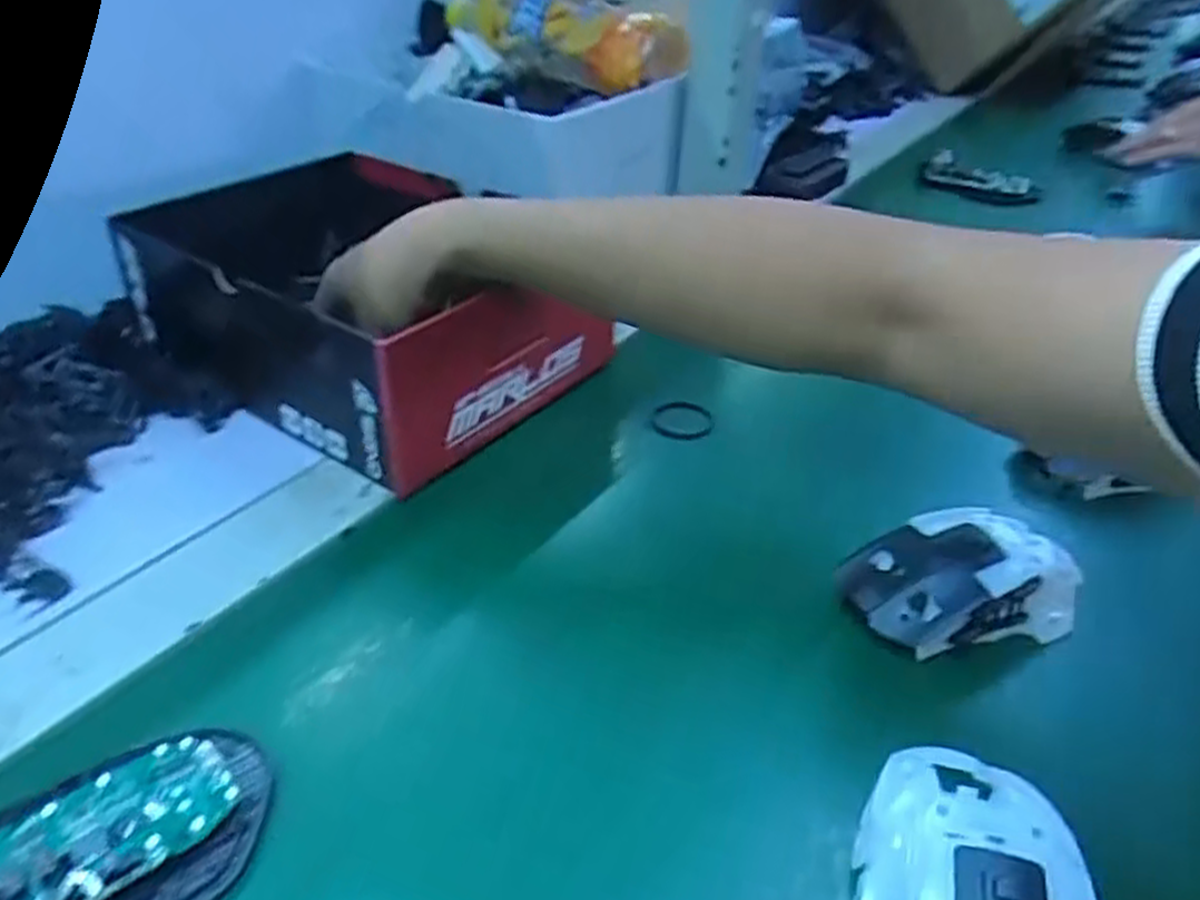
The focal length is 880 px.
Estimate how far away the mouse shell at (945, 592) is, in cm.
38.4
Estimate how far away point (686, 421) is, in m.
0.516
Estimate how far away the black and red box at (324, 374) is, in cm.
53.9
